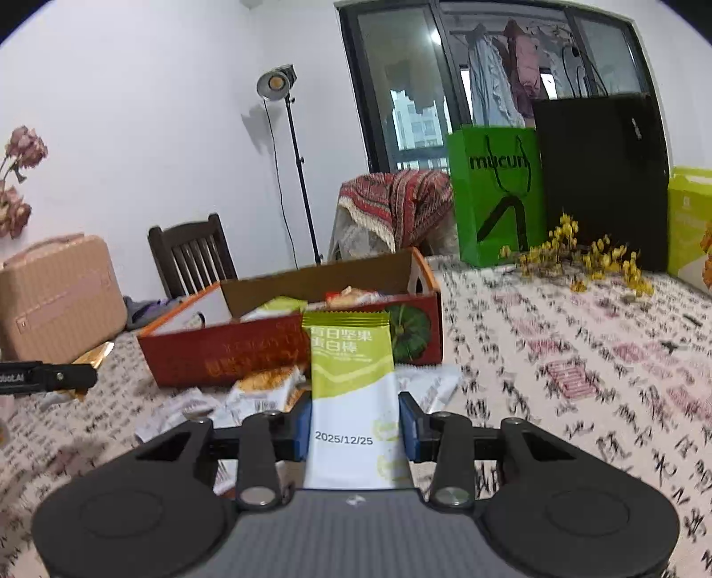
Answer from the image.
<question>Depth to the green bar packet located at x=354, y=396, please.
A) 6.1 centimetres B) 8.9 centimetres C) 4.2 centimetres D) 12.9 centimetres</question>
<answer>D</answer>
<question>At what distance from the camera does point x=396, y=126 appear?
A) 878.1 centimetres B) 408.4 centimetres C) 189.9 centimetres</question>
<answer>C</answer>
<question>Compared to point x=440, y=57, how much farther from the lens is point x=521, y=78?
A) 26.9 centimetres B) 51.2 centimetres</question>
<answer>A</answer>
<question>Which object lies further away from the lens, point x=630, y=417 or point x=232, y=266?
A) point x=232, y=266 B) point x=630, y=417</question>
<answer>A</answer>
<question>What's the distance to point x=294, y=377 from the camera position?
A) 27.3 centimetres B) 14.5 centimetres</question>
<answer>A</answer>
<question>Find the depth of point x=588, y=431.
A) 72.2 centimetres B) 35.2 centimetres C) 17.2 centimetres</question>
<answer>C</answer>
